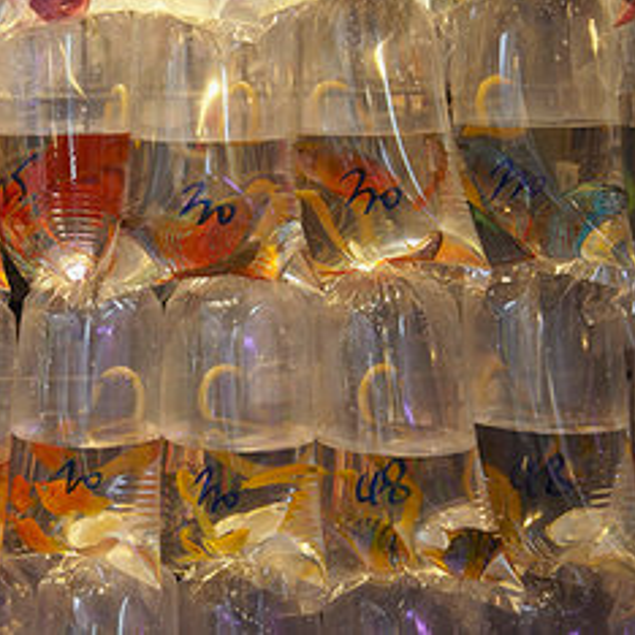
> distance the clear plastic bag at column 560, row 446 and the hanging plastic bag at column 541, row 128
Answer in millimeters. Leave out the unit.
214
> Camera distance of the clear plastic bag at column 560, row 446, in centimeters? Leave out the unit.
130.4
